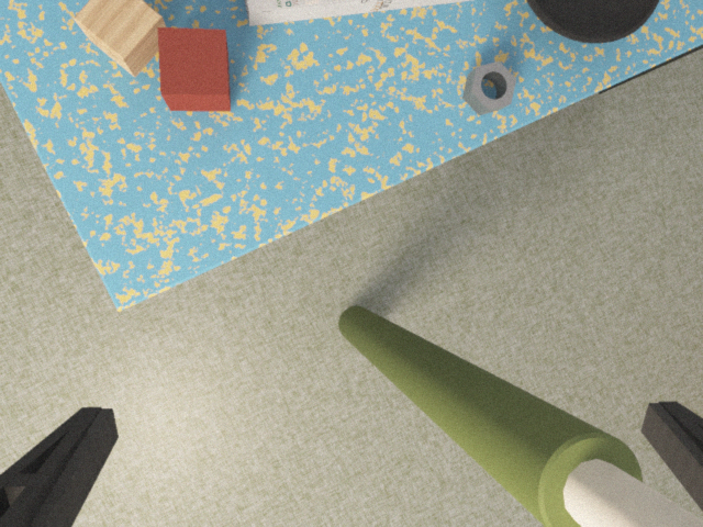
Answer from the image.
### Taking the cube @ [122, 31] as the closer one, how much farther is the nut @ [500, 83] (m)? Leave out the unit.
0.075

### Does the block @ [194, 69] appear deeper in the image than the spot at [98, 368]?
nope

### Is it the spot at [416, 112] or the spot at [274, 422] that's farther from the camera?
spot at [274, 422]

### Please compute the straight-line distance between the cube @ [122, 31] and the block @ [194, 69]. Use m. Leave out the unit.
0.048

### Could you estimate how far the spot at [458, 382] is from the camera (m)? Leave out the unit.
0.607

